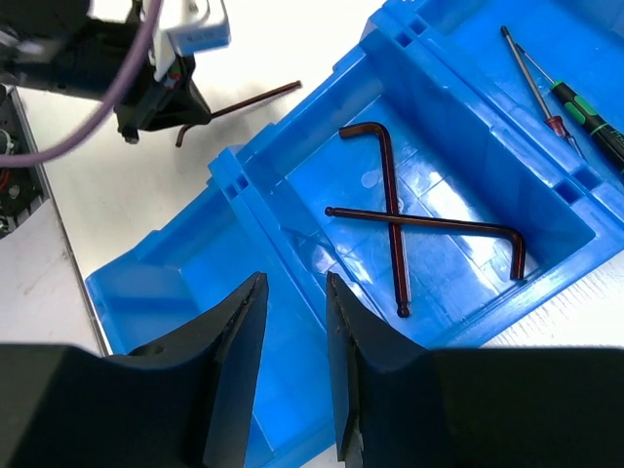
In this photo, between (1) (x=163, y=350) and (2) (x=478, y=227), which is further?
(2) (x=478, y=227)

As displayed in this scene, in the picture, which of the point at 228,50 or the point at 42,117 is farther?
the point at 42,117

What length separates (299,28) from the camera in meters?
0.41

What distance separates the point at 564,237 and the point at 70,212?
0.54 metres

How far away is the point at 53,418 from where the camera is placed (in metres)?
0.03

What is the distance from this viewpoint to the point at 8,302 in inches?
20.15

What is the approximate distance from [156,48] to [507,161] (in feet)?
0.79

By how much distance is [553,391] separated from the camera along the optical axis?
32 millimetres

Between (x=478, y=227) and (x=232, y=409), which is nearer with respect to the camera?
(x=232, y=409)

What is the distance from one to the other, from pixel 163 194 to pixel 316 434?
0.33 metres

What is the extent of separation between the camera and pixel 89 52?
0.27 metres

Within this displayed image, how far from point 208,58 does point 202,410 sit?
0.47 metres

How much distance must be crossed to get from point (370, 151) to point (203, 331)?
29.3cm

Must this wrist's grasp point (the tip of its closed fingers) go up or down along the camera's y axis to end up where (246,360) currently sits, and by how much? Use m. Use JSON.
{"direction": "down", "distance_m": 0.017}

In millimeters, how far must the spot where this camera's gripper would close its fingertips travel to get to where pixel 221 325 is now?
60

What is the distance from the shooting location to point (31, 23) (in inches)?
7.75

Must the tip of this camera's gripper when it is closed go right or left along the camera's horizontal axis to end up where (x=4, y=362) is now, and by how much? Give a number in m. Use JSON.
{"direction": "left", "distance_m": 0.020}

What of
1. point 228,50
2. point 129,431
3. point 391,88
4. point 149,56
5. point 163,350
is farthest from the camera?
point 228,50

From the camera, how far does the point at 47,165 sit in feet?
1.75

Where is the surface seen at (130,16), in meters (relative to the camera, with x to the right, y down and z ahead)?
(-0.145, -0.178, 0.300)

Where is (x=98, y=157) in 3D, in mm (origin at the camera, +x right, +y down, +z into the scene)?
(-280, -108, 497)

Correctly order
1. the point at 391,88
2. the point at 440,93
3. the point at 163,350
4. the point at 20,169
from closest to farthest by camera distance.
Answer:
the point at 163,350
the point at 440,93
the point at 391,88
the point at 20,169

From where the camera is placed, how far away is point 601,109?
0.28 m

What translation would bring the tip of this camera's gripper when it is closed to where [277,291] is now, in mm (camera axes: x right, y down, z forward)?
(-27, 32, 213)

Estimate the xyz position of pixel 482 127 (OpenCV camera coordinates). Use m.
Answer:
(0.097, -0.065, 0.217)

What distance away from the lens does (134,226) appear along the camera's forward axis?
0.45 meters

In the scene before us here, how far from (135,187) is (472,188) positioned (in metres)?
0.38
